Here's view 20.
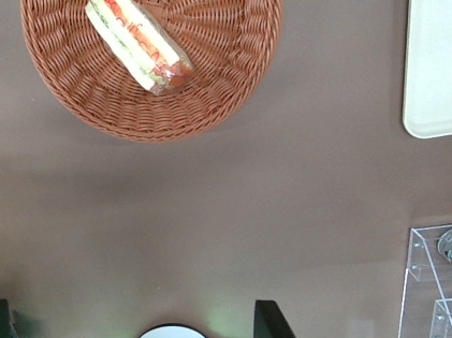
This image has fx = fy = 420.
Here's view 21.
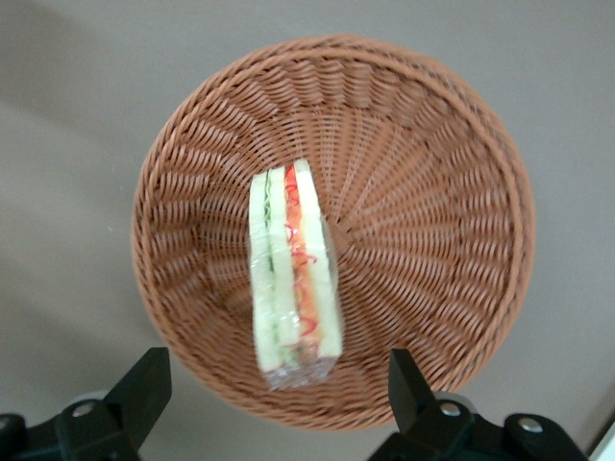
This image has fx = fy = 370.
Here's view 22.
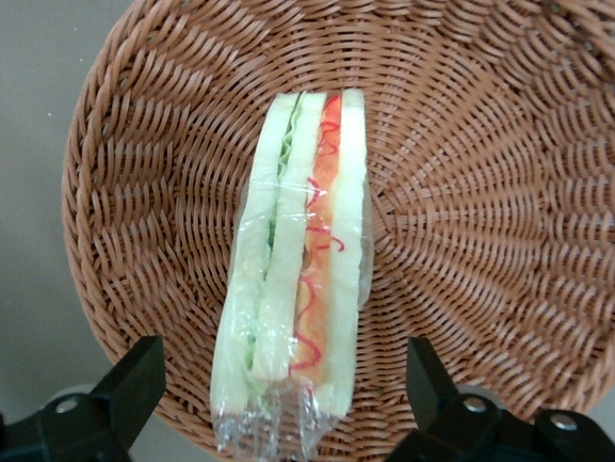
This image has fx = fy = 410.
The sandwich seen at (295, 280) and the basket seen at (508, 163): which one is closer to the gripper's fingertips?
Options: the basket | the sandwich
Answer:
the sandwich
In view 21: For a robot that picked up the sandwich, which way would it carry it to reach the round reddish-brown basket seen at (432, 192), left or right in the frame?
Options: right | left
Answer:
right
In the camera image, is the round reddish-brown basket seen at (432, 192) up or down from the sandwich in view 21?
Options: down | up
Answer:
up
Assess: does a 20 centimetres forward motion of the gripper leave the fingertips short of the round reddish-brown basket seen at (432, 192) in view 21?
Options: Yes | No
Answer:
No
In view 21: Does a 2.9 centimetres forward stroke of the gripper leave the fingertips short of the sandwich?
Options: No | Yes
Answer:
Yes
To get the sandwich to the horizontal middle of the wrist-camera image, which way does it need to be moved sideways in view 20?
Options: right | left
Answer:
right
